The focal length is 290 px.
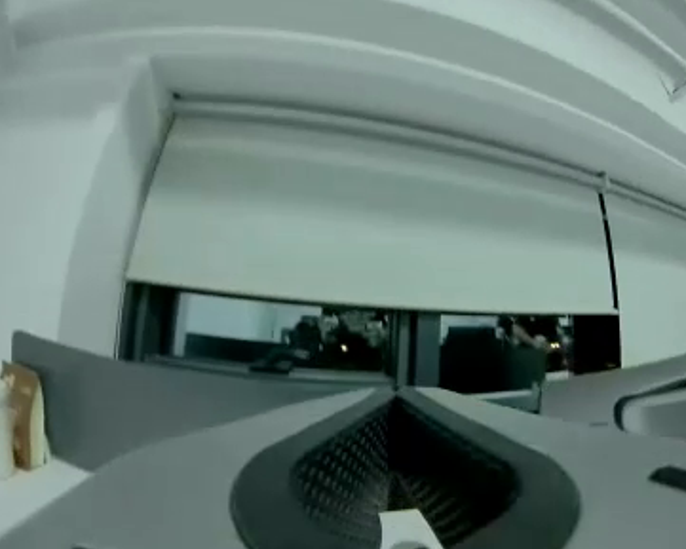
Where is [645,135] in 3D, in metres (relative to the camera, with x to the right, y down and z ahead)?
(1.315, -0.610, 0.754)

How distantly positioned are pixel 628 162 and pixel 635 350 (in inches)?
31.54

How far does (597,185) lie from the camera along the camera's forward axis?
2.923ft

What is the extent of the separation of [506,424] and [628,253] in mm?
1430

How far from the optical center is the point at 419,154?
2.886 ft

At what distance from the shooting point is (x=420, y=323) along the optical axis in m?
0.821

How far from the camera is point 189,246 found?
79.5 cm

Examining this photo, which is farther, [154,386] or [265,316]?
[265,316]

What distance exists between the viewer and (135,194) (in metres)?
0.777

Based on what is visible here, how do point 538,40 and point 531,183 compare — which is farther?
point 531,183

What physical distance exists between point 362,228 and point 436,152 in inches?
15.15

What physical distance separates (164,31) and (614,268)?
73.80 inches

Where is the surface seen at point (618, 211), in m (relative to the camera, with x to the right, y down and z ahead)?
(1.221, -0.269, 0.905)

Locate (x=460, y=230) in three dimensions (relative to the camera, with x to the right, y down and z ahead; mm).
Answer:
(370, -137, 844)

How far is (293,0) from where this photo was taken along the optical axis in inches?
25.05

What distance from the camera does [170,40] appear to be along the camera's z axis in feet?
2.210

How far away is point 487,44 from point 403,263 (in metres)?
0.755

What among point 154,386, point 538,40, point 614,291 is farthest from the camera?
point 614,291

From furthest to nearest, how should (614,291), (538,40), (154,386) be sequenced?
(614,291), (538,40), (154,386)

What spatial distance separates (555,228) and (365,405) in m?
1.110

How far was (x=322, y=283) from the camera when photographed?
79.7 cm

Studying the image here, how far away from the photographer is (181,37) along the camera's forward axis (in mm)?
678
